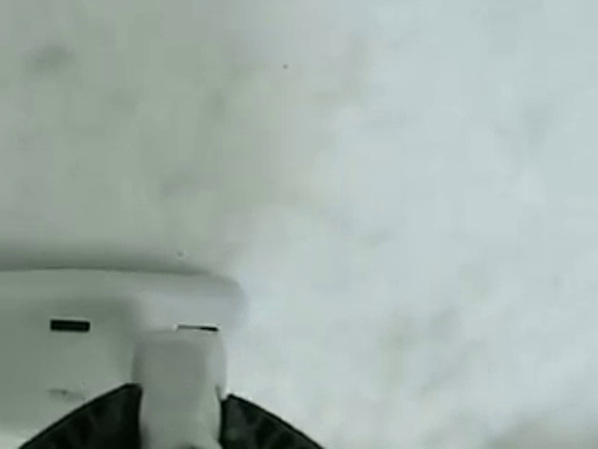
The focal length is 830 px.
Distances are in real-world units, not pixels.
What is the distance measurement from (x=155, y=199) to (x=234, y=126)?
0.021 metres

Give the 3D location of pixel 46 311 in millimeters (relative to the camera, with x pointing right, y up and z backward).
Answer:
(-45, -16, -145)

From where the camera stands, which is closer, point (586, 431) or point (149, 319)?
point (149, 319)

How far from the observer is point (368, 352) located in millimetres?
171

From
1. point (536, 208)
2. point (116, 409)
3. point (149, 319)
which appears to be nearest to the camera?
point (116, 409)

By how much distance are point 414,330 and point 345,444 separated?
2.7cm

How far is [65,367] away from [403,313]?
0.226ft

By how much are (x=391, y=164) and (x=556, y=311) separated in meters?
0.045

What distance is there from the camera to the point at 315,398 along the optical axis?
0.169 meters

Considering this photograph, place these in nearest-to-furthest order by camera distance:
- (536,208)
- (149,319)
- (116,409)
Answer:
(116,409), (149,319), (536,208)

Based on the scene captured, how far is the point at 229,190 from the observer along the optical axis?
164 millimetres

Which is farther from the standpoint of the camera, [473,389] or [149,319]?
[473,389]

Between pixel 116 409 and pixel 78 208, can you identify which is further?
pixel 78 208

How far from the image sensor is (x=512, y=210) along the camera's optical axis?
0.570ft

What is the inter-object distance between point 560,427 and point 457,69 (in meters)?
0.076

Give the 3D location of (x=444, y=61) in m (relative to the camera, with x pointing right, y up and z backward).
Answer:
(0.028, 0.032, -0.174)

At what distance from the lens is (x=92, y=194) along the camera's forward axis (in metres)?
0.158

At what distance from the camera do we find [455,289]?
0.571 ft

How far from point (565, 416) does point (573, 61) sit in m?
0.071

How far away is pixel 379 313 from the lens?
0.172 metres

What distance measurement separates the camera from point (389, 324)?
172 mm

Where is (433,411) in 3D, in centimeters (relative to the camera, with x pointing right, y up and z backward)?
(2.7, -3.8, -17.4)

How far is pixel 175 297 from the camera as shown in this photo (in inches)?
6.03
